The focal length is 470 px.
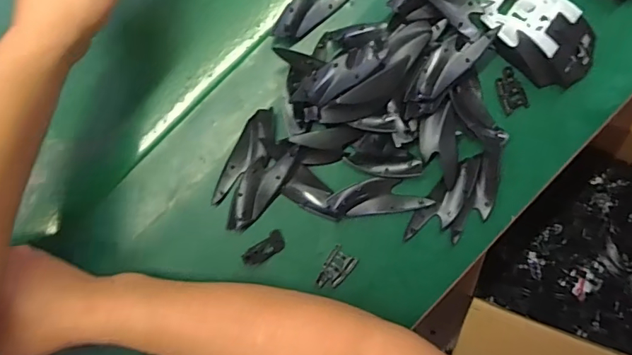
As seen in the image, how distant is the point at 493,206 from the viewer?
1.517 ft

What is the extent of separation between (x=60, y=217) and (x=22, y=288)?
9.4 cm

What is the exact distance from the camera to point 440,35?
46.0 centimetres

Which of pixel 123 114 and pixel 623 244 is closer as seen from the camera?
pixel 123 114

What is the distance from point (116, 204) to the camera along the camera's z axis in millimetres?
444

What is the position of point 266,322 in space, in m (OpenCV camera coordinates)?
(-0.040, 0.117, 0.379)

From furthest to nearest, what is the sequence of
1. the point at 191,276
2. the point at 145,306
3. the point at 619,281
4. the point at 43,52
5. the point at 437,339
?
the point at 619,281 > the point at 437,339 > the point at 191,276 > the point at 145,306 > the point at 43,52

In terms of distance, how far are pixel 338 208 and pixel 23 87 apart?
0.881ft

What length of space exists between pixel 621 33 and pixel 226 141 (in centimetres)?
41.4

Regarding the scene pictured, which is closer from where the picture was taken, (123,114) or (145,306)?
(145,306)

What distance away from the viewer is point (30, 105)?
0.33 m

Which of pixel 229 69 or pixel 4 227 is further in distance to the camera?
pixel 229 69

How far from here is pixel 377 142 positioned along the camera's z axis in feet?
1.44

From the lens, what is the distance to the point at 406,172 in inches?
17.94

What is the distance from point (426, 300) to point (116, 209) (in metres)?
0.31

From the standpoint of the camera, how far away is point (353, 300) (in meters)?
0.45

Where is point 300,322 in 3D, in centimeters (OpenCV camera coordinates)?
(-1.2, 11.8, 38.0)

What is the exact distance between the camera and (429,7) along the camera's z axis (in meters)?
0.45

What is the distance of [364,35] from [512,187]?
0.21 m

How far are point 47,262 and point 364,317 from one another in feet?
0.89

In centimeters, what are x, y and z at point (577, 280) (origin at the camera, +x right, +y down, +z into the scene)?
(49.6, 19.5, 88.8)

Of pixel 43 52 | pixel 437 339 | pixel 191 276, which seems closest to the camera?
pixel 43 52

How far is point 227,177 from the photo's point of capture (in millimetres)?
448
